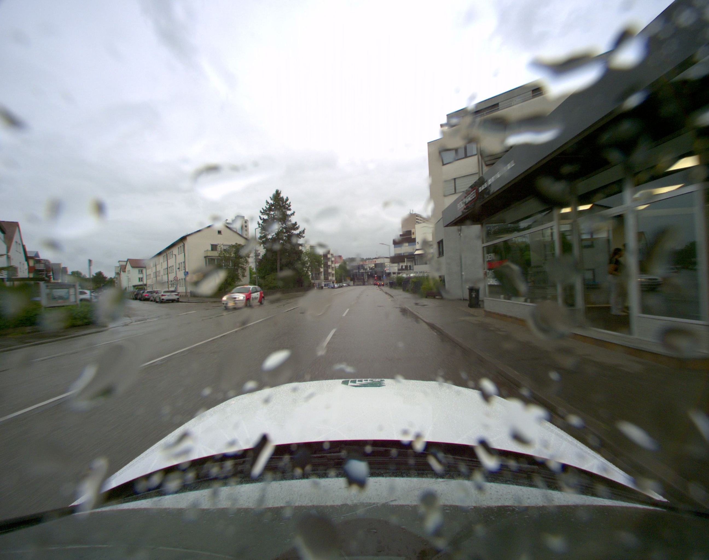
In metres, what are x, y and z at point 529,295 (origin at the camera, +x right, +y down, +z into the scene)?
(4.76, 0.46, 7.40)

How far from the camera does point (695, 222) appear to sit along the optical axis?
3.54 meters

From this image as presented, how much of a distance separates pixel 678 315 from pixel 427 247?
51.3m

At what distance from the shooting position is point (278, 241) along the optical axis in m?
40.0

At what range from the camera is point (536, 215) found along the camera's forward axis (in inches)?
301

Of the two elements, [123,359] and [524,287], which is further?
[524,287]

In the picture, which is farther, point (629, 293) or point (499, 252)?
point (499, 252)

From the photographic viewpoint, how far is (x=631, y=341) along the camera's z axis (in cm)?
409

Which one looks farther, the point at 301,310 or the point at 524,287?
the point at 301,310

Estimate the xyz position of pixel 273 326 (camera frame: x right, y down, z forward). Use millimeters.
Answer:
(-2912, 1623, 9001)

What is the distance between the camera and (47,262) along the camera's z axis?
207 ft

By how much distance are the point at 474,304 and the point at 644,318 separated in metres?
9.06

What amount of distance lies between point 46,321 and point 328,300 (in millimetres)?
14229

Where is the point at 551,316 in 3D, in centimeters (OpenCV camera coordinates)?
(421, 82, 581)

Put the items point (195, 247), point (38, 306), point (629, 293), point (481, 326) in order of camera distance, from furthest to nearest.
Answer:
point (195, 247)
point (38, 306)
point (481, 326)
point (629, 293)

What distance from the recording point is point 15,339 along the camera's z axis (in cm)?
1041

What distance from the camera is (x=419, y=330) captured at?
25.8 feet

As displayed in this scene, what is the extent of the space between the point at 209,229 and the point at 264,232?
8072 mm

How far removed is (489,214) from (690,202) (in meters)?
4.79

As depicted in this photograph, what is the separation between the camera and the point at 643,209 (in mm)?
4441

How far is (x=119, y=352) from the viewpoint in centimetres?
631

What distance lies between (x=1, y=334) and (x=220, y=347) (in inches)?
438

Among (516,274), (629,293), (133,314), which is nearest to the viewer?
(629,293)
